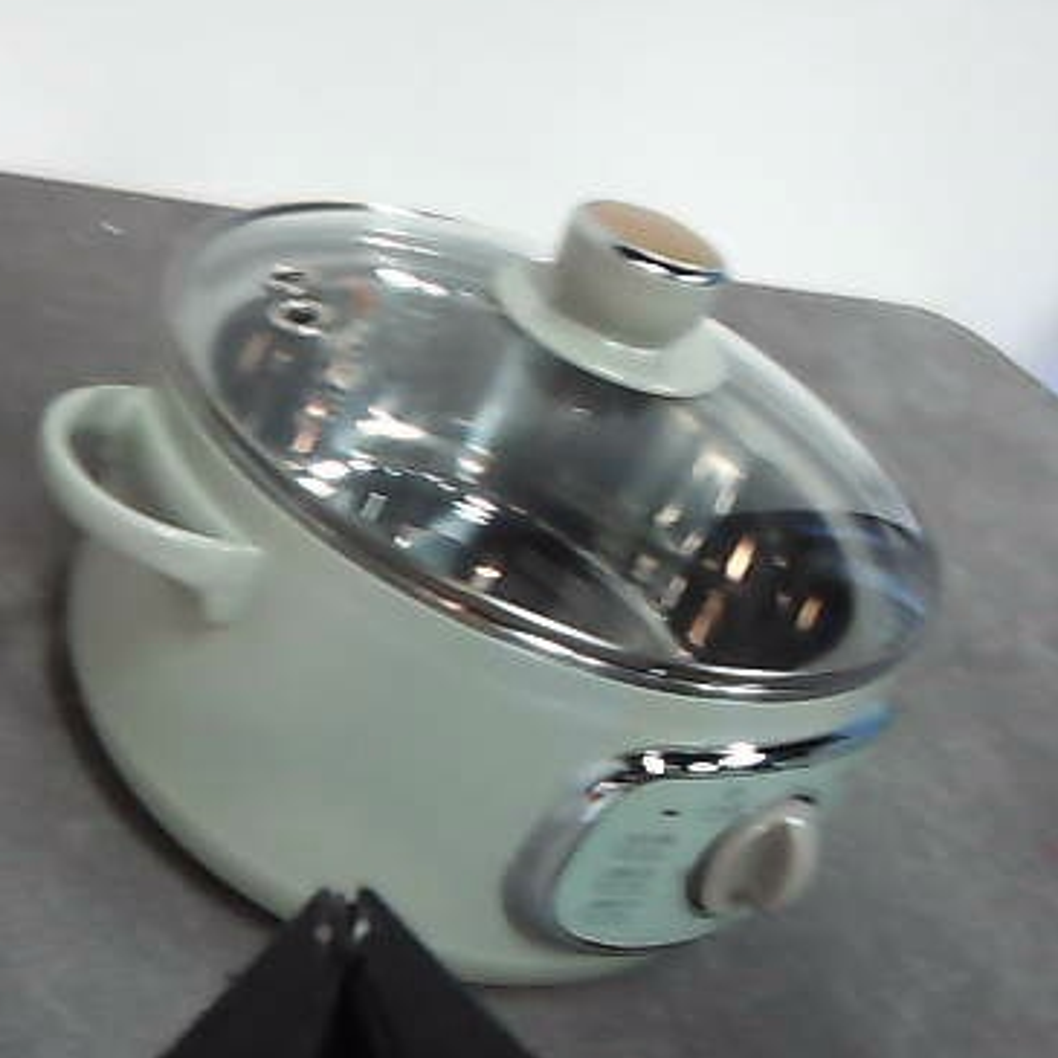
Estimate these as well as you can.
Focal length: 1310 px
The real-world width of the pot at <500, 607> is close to 24.9 cm.
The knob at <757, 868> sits 33.3 cm from the camera.
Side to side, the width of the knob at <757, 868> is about 3.6 cm.
